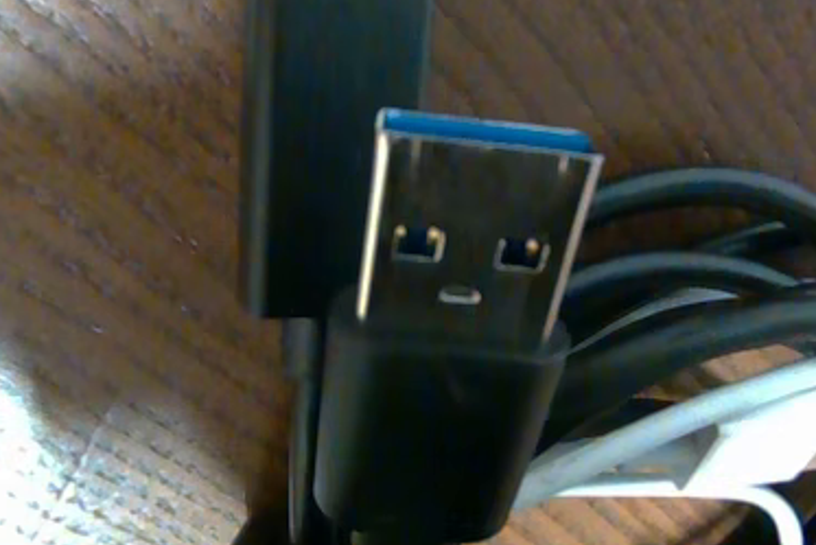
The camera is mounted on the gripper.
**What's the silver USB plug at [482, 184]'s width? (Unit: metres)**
0.016 metres

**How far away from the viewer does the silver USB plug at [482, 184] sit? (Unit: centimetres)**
5.2 centimetres

